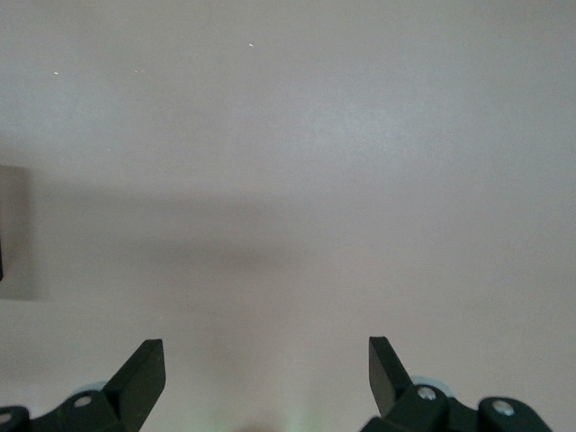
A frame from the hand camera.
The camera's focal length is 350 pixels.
[INFO] estimated depth of the spot at <74, 126>: 60.4 centimeters
[INFO] viewer distance to the spot at <505, 392>: 66.6 centimeters
[INFO] viewer distance to the spot at <525, 154>: 58.9 centimeters
[INFO] farthest of the spot at <363, 366> and the spot at <413, 15>: the spot at <363, 366>
[INFO] depth to the spot at <356, 292>: 64.1 centimeters
[INFO] straight-line distance the spot at <391, 251> to the spot at <525, 154>: 28.0 centimeters
[INFO] the spot at <391, 251> depth from viewpoint: 62.6 centimeters
[INFO] spatial distance the spot at <413, 15> to the spot at <74, 126>: 60.2 centimeters
